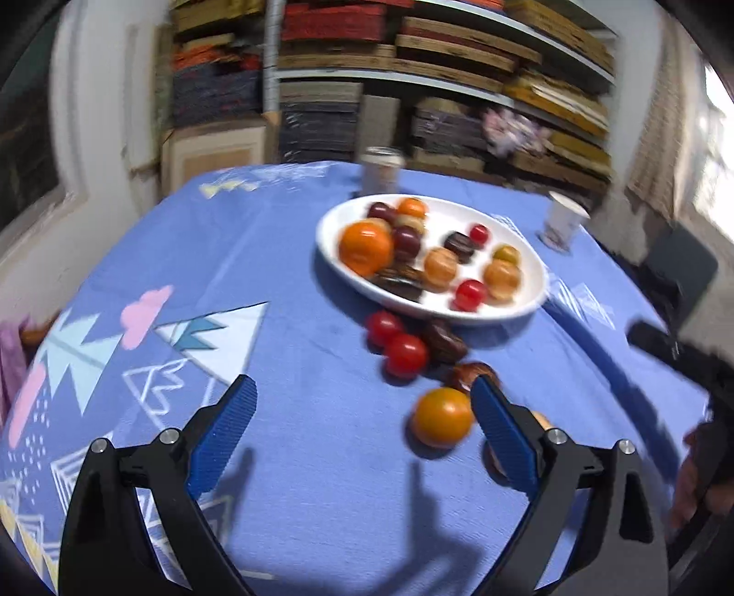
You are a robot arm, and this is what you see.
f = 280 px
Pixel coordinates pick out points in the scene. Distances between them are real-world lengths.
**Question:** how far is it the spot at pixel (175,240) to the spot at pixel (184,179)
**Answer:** 116.8 cm

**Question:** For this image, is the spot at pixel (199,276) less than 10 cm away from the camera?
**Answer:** no

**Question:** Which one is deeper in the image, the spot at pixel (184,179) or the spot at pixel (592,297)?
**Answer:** the spot at pixel (184,179)

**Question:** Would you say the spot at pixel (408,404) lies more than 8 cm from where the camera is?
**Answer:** yes

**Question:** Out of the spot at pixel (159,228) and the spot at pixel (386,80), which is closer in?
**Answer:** the spot at pixel (159,228)

